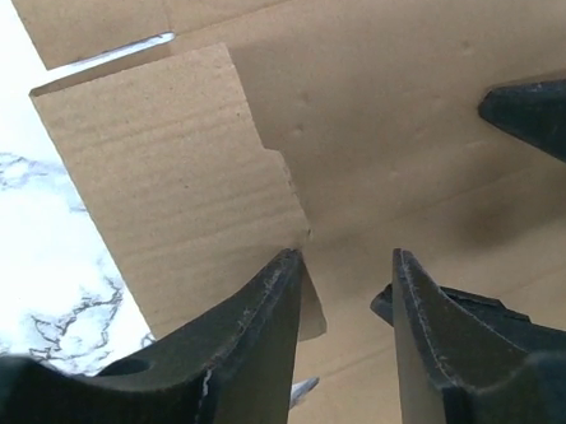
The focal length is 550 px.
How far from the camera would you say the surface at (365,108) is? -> Around 19.6 cm
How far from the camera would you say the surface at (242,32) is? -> Around 18.4 cm
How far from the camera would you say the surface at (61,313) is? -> Around 21.1 cm
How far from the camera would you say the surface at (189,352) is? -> Around 8.4 cm
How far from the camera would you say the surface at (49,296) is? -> Around 20.8 cm
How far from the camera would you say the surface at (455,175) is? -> Around 20.8 cm
